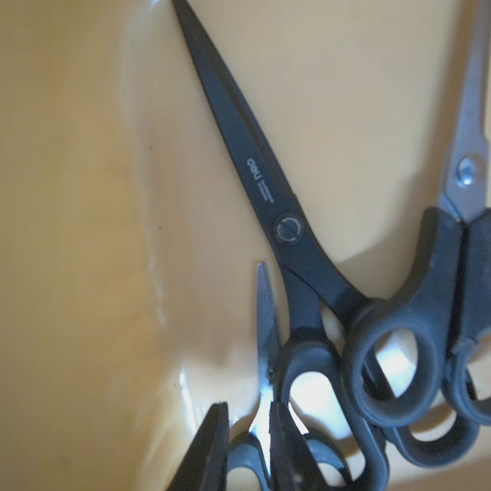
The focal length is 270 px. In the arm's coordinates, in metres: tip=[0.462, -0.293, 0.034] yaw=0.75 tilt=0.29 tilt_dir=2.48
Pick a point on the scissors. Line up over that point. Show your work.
Scissors: at (248, 454)
Where the gripper would land: (255, 385)
Error right in the image ≈ -0.003 m
Error up in the image ≈ -0.026 m
Image right, in the arm's axes = (cos(yaw), sin(yaw)) = (cos(0.75), sin(0.75)) = (0.732, 0.682)
Image up, in the arm's axes = (-sin(yaw), cos(yaw)) = (-0.682, 0.732)
Move = error right × image right + error up × image up = -0.003 × (0.732, 0.682) + (-0.026) × (-0.682, 0.732) = (0.016, -0.021) m
Goal = tip + move = (0.462, -0.293) + (0.016, -0.021) = (0.478, -0.314) m
Length of the move = √(0.016² + (-0.021)²) = 0.026 m
Lined up already (within 0.02 m)? 0.026 ≥ 0.02, so no
